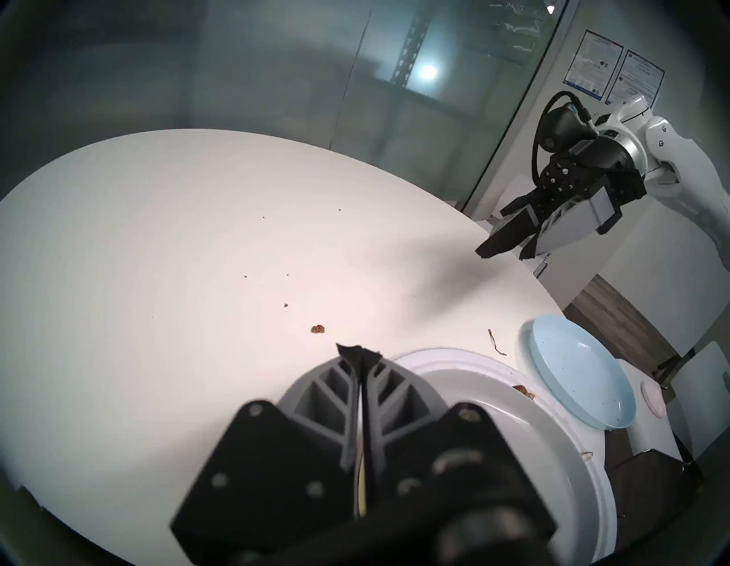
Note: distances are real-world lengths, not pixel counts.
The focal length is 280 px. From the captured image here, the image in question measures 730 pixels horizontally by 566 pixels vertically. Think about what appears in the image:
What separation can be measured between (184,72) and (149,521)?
841 mm

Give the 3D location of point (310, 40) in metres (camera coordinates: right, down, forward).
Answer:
(-0.144, -0.656, 0.665)

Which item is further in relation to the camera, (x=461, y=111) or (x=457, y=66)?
(x=461, y=111)

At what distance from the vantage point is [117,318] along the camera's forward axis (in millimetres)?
195

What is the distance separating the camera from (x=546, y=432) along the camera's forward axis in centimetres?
23.6

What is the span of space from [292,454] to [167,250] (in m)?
0.289

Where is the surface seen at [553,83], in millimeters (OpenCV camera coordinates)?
(1126, -1171, 1370)

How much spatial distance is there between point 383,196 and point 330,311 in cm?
38.6

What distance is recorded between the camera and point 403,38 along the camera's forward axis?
79.9 cm

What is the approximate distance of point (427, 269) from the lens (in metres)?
0.414

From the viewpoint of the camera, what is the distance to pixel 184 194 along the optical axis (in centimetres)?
35.6

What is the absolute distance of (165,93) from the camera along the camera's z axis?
0.564 metres

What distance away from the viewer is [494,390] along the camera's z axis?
0.842 ft

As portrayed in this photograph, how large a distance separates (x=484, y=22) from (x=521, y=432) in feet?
4.694

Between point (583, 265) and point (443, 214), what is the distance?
150.1 centimetres

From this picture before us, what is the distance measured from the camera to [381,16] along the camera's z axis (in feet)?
2.318

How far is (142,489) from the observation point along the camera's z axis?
0.401 ft

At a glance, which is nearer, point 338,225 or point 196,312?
point 196,312

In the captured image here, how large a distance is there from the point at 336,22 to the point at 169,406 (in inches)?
37.10

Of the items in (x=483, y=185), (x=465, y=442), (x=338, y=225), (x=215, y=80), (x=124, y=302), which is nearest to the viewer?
(x=465, y=442)

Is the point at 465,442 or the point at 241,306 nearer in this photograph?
the point at 465,442

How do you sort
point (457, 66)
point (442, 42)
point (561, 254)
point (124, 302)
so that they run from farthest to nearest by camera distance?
point (561, 254)
point (457, 66)
point (442, 42)
point (124, 302)

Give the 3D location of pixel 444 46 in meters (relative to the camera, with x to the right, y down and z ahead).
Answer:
(0.305, -0.882, 0.910)
